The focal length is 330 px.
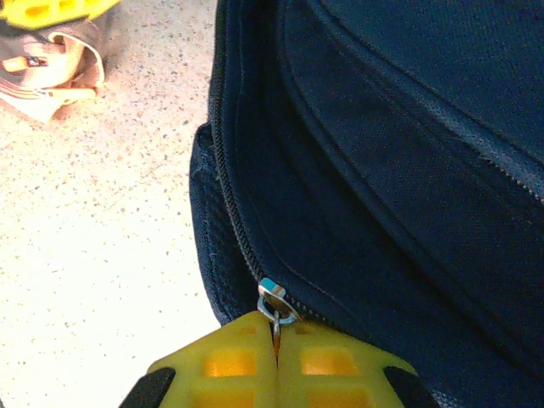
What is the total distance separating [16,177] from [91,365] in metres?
0.187

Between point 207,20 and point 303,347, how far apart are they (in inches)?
9.12

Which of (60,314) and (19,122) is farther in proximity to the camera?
(19,122)

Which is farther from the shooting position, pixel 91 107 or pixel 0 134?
pixel 0 134

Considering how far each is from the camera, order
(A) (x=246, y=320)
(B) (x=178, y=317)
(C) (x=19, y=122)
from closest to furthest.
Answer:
(A) (x=246, y=320), (B) (x=178, y=317), (C) (x=19, y=122)

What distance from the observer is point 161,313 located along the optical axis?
0.206 metres

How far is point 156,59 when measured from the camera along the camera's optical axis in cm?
24.6

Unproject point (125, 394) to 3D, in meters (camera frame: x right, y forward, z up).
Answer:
(-0.093, 0.207, -0.118)

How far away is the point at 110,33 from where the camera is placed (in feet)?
0.899

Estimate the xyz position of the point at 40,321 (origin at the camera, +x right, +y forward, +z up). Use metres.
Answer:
(-0.178, 0.252, -0.087)

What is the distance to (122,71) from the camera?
0.259 metres

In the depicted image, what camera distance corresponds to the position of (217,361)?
7.0 centimetres

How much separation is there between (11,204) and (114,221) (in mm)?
132

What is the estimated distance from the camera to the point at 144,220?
224mm

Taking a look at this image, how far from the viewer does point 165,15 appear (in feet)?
0.818

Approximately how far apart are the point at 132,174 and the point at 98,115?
0.228 feet

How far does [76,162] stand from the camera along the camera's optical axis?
0.265 m
